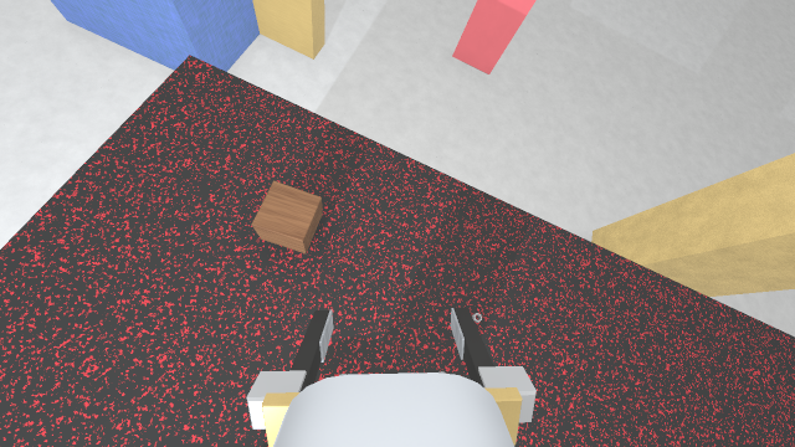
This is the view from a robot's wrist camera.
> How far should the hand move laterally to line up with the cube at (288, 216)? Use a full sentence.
Seen from the wrist camera, the cube at (288, 216) is offset from the fingertips by 0.103 m to the left.
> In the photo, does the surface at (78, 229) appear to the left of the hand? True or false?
true
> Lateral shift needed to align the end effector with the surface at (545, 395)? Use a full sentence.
The left-right offset of the surface at (545, 395) with respect to the end effector is 0.178 m to the right.
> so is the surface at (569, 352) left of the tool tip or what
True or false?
false
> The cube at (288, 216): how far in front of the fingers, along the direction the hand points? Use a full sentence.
The approach depth from the fingertips to the cube at (288, 216) is about 0.144 m.
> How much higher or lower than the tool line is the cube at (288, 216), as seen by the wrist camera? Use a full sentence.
According to the wrist camera, the cube at (288, 216) sits relative to the claw's center line at 0.021 m up.
